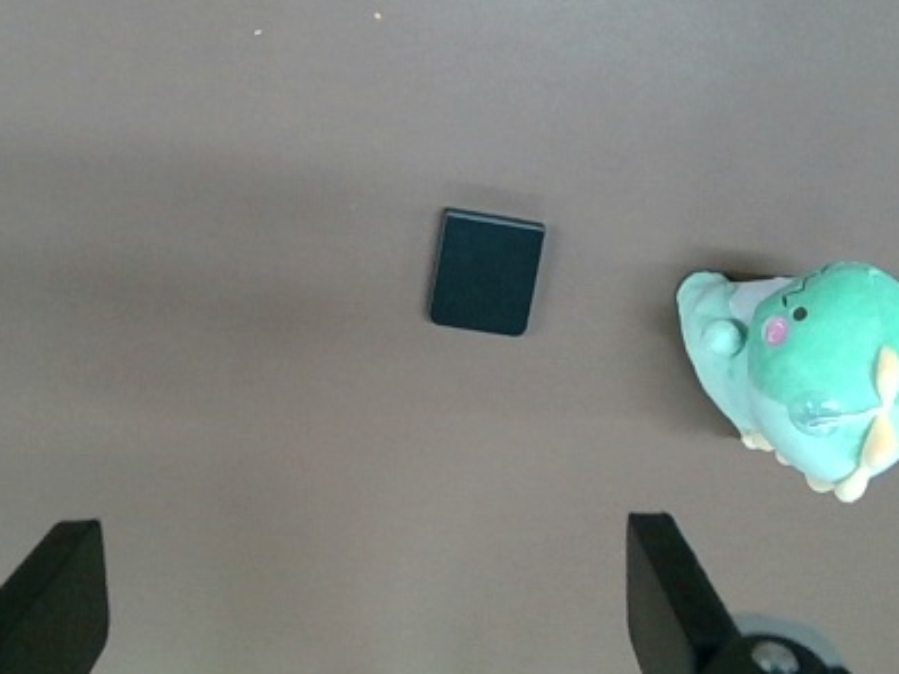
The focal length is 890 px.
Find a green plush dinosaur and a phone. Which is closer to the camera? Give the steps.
Green plush dinosaur: at (815, 372), depth ≈ 48.1 cm
Phone: at (489, 271), depth ≈ 63.2 cm
Comparison: 48.1 < 63.2
Closer to the camera: green plush dinosaur
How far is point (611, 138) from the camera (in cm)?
62.3
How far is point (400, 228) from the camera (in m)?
0.635
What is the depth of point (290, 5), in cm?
60.8
